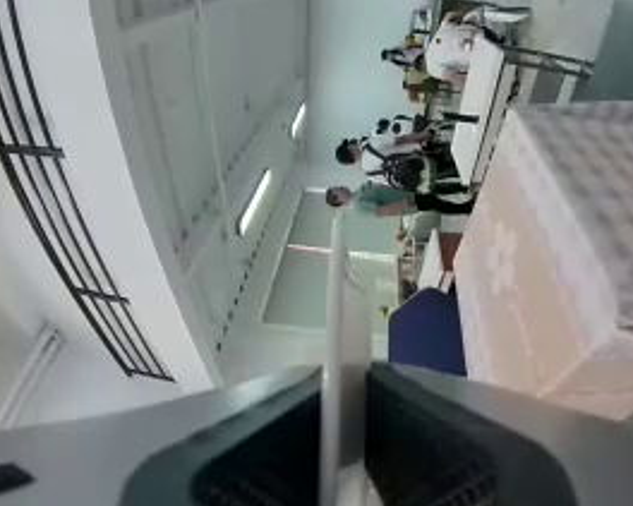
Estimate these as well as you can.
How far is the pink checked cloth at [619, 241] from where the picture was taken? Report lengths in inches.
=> Looks like 17.3 in.
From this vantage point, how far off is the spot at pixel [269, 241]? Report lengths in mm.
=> Approximately 5755 mm.
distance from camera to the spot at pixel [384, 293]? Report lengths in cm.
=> About 458.9 cm.
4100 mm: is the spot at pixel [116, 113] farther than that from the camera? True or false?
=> False
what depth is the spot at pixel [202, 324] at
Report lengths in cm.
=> Looks like 389.8 cm.
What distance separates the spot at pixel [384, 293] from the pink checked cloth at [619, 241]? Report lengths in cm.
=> It comes to 420.4 cm.
